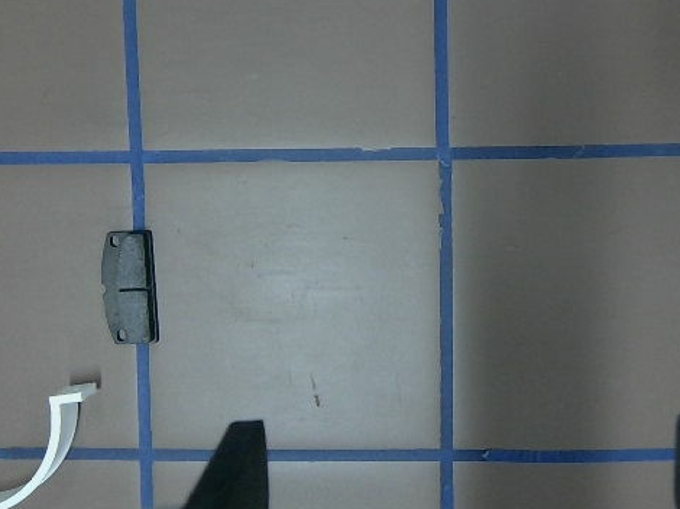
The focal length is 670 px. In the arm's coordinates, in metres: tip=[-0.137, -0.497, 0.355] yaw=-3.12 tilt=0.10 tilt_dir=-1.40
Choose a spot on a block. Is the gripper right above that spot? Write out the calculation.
Block: at (129, 287)
Spot straight below the gripper: (442, 256)
Gap right in the picture: about -0.243 m
Gap up in the picture: about -0.018 m
Picture right, in the arm's axes = (cos(yaw), sin(yaw)) = (cos(-3.12), sin(-3.12)) = (-1.000, -0.022)
Picture up, in the arm's axes = (-sin(yaw), cos(yaw)) = (0.022, -1.000)
Move = gap right * picture right + gap up * picture up = -0.243 * (-1.000, -0.022) + (-0.018) * (0.022, -1.000) = (0.243, 0.023) m
New position = tip + move = (-0.137, -0.497) + (0.243, 0.023) = (0.106, -0.474) m
Distance to move = sqrt(0.243^2 + 0.023^2) = 0.244 m
Lined up (within 0.02 m)? 0.244 >= 0.02, so no
